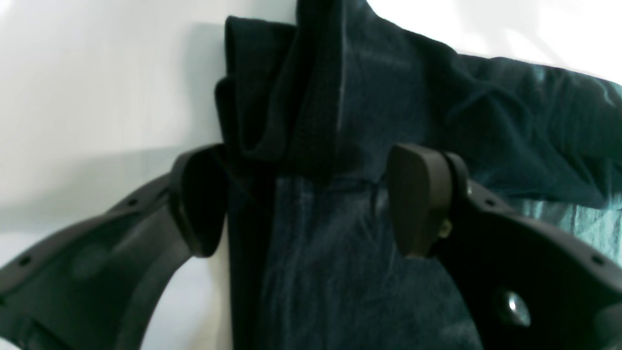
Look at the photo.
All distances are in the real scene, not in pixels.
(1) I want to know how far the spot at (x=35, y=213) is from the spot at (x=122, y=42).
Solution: ~71 mm.
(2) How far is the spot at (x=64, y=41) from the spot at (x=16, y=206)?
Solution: ~62 mm.
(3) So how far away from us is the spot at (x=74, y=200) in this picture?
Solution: ~98 mm.
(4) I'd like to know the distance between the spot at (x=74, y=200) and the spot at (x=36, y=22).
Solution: ~65 mm.
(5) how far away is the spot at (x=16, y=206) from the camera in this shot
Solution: ~92 mm.
